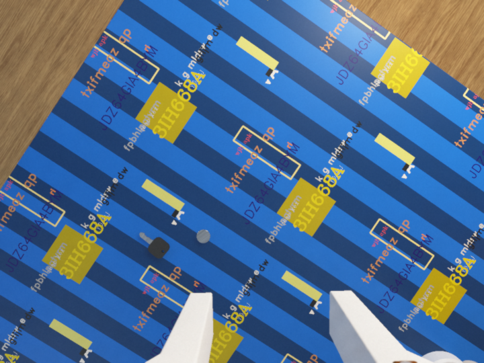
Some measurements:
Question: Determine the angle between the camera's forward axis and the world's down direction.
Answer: 3 deg

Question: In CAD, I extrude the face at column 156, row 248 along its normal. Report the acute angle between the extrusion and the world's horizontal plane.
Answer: 90 deg

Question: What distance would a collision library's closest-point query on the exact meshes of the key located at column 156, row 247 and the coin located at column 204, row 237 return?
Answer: 41 mm

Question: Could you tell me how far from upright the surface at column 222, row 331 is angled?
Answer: 90 deg

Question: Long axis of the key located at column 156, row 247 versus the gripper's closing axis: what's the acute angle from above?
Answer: 41 deg

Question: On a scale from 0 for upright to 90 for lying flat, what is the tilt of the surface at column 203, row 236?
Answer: 90 deg

